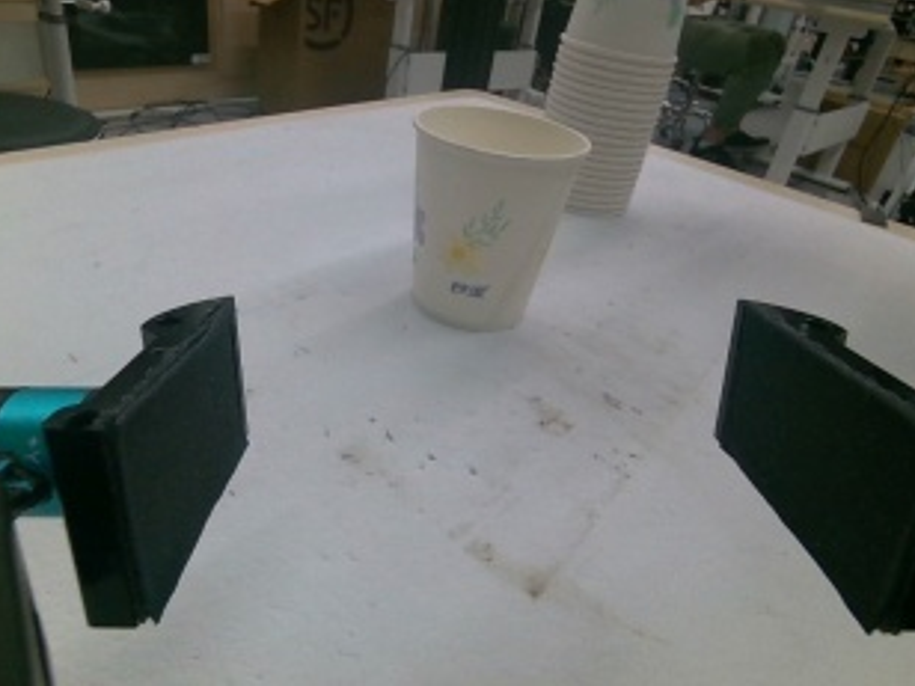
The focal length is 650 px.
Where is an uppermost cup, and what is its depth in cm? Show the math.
Position in the image: (631, 4)
Edge pixels: (571, 14), (681, 14)
Size in the image = 681 − 571 = 110 px
Actual size ≈ 6.3 cm
Depth = focal length × actual size ÷ size in the image = 650 × 6.3 ÷ 110 = 37.2 cm
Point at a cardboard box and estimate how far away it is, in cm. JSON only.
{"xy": [325, 10], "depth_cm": 238.1}
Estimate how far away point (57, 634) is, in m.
0.146
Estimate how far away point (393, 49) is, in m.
2.264
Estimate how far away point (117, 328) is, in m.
0.248
